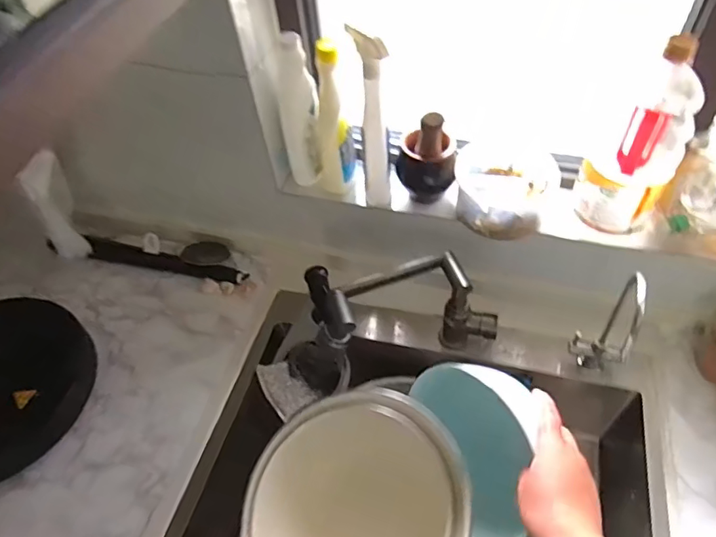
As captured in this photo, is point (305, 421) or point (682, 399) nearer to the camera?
point (305, 421)

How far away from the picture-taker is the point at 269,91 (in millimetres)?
733

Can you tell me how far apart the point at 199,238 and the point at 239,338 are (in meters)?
0.208

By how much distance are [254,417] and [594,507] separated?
50.7 centimetres

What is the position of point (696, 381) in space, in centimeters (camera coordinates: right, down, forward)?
(52.4, 17.5, 76.4)

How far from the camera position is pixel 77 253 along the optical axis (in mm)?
941

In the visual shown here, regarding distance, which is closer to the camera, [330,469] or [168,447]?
[330,469]

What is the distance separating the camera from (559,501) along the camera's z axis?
17.20 inches

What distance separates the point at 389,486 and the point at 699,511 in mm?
421

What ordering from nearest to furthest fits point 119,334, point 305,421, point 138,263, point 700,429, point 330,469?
point 305,421, point 330,469, point 700,429, point 119,334, point 138,263

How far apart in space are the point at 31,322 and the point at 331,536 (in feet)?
1.803

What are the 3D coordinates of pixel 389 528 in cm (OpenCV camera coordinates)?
(3.8, 29.7, 59.5)

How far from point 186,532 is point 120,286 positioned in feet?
1.514

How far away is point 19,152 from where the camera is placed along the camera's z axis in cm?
27.9

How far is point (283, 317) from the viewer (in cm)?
90.1

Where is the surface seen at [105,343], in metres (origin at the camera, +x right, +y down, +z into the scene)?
(-0.403, 0.121, 0.873)

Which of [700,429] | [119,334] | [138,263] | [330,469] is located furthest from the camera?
[138,263]

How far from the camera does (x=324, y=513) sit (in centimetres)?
57.6

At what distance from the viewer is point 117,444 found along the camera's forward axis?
78.9 cm

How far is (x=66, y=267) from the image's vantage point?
37.39 inches

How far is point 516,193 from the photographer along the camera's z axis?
2.501 ft

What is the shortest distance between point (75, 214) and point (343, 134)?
22.48 inches
